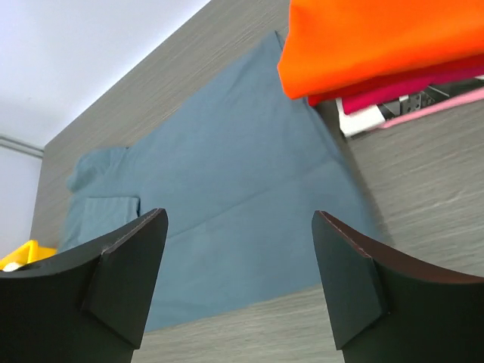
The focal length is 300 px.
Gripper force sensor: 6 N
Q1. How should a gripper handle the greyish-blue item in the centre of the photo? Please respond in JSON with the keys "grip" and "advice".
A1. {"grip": "gentle pinch at an edge", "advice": "Lift slowly and keep the fabric smooth to avoid wrinkles."}

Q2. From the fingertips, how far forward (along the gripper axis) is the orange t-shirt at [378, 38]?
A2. Ignoring sideways offset, the orange t-shirt at [378, 38] is ahead of the fingertips along the tool axis by 164 mm.

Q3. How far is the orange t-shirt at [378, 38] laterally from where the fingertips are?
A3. The left/right gap between the gripper fingers and the orange t-shirt at [378, 38] measures 114 mm right.

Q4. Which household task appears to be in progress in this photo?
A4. Folding clothes

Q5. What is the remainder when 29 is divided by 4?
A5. 1

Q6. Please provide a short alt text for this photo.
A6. Greyish-blue garment between two black gripper fingers, beside colourful stacked fabric

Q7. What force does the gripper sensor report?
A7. 6 N

